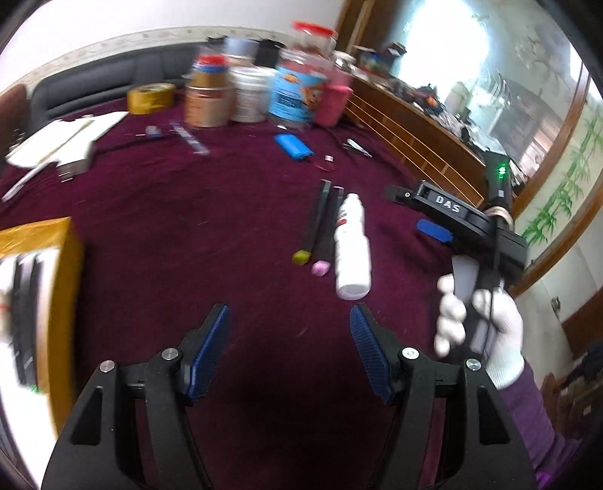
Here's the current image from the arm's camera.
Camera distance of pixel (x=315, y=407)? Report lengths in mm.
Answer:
148 mm
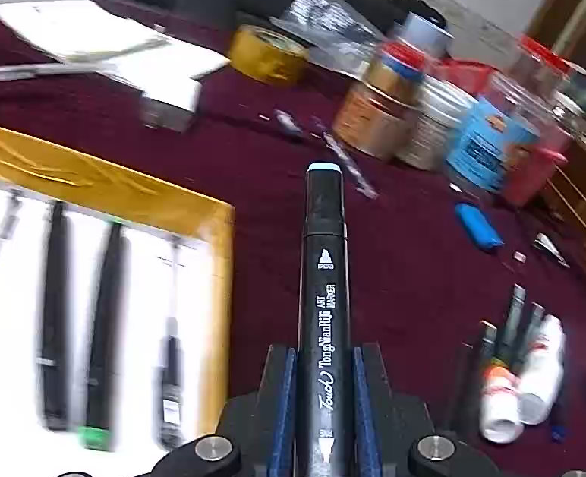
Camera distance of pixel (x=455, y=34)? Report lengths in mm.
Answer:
1756 mm
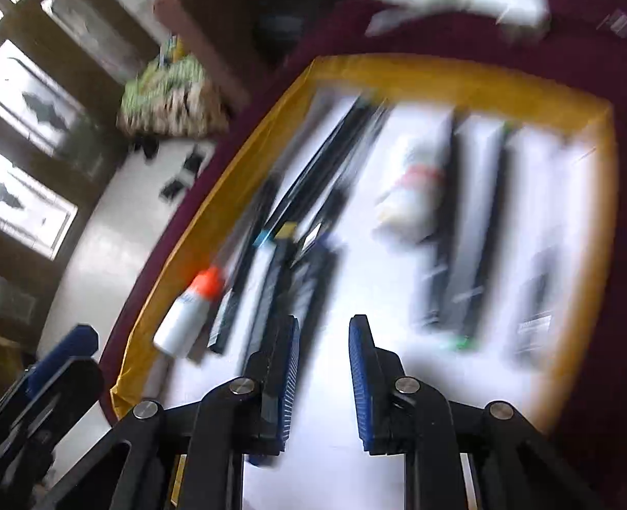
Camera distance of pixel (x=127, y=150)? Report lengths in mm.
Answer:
2443 mm
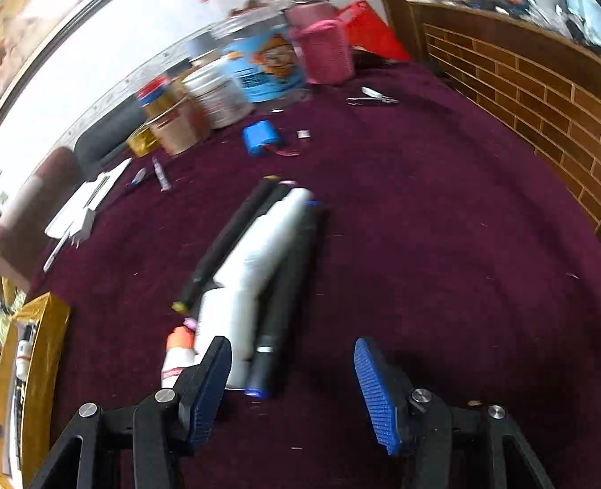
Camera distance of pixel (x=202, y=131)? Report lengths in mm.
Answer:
398 mm
